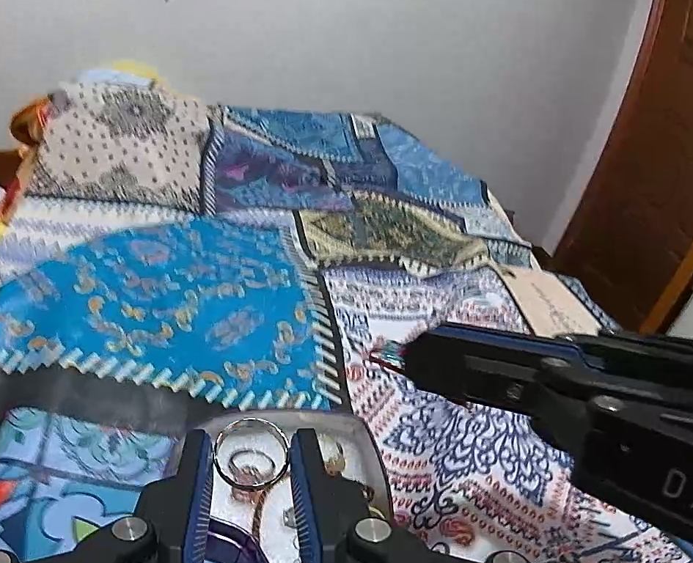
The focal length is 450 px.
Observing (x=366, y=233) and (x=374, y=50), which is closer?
(x=366, y=233)

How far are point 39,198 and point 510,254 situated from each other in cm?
66.3

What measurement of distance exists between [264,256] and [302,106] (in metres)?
1.239

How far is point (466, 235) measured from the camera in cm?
58.2

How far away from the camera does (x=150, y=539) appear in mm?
68

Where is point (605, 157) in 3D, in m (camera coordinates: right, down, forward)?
(1.325, -0.641, 1.943)

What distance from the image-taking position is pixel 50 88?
108.8 centimetres

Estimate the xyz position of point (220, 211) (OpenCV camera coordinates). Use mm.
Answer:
(-155, -90, 545)

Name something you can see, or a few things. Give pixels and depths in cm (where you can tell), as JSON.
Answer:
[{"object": "silver bangle", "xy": [252, 460]}, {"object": "patchwork bedspread", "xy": [178, 306], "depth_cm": 27.5}, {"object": "white jewelry tray", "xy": [351, 437], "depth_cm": 21.1}]

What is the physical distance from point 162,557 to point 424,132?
1.791m

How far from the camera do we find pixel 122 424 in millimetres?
190

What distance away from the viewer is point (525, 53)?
161.0cm

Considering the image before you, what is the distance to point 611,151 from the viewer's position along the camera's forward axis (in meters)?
1.904

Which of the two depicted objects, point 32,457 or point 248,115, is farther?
point 248,115

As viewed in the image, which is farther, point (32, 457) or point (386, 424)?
point (386, 424)

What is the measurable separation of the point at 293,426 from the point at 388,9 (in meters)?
1.533

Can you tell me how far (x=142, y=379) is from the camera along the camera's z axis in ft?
0.695

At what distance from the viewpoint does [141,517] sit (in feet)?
0.238
